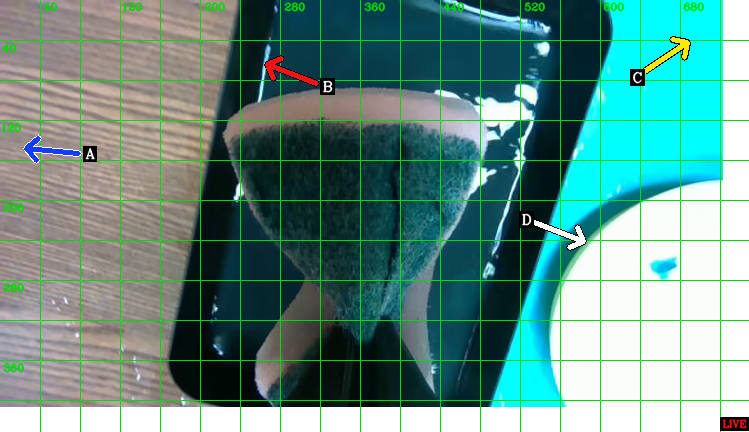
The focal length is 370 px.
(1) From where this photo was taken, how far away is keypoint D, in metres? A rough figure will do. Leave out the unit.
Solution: 0.23
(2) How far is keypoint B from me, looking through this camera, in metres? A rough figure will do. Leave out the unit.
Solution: 0.22
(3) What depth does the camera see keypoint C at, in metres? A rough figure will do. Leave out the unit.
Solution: 0.22
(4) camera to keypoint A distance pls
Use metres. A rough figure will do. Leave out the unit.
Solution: 0.24
